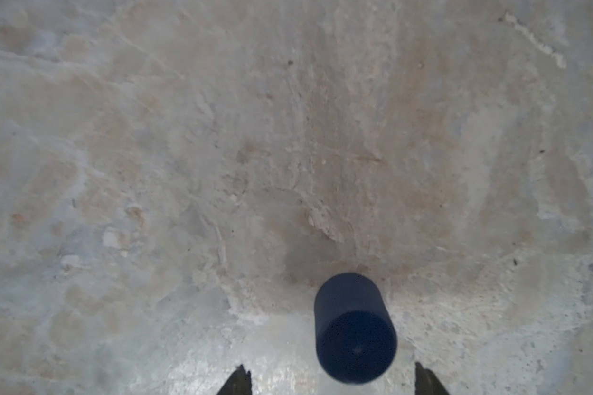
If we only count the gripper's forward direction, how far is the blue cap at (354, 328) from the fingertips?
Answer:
0.008 m.
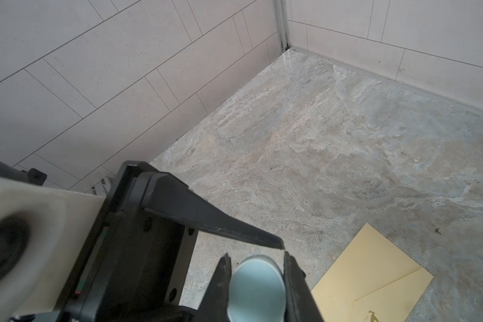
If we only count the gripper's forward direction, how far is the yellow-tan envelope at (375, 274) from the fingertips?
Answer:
0.153 m.
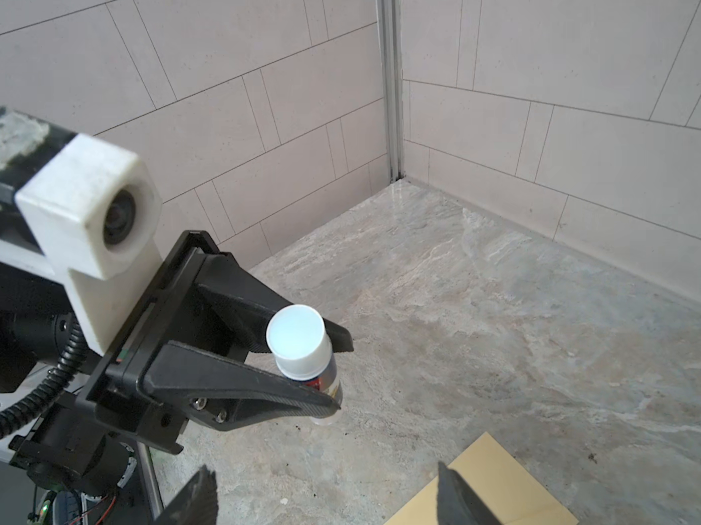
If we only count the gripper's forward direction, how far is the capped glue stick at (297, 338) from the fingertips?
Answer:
0.048 m.
